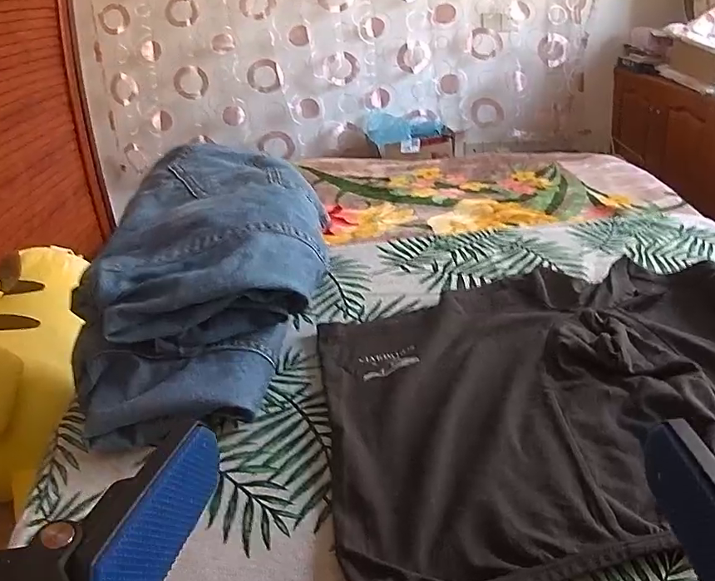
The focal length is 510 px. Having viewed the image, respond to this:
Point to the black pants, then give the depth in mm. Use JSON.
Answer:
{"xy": [569, 433], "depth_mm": 279}

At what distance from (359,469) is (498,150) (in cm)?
209.7

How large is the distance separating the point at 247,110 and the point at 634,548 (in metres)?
2.161

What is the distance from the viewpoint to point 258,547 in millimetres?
246

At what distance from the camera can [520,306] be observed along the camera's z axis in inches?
15.85

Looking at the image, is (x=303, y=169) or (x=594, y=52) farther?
(x=594, y=52)

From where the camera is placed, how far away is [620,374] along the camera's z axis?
0.310 metres

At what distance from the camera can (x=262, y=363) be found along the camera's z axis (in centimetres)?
34.7

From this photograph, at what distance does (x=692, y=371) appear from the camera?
295 mm

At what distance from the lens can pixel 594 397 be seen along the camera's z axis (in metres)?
0.301

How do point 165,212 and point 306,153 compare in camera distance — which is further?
point 306,153

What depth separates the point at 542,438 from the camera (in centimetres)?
28.2

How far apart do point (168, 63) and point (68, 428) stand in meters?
2.020

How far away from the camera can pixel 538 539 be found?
0.221m

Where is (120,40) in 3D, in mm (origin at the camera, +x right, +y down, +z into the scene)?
(-1061, -1060, 1871)

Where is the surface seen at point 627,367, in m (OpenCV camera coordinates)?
(0.181, 0.053, 0.311)

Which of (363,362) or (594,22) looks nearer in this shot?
(363,362)

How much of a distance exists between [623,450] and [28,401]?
0.599m
